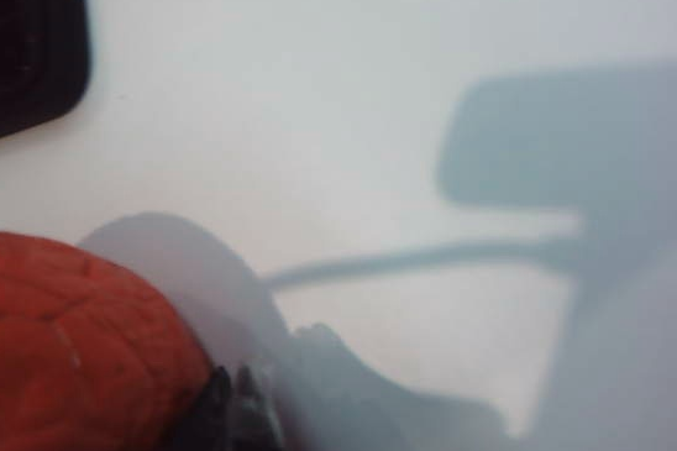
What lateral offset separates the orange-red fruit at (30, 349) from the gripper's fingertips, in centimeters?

2.8 cm to the left

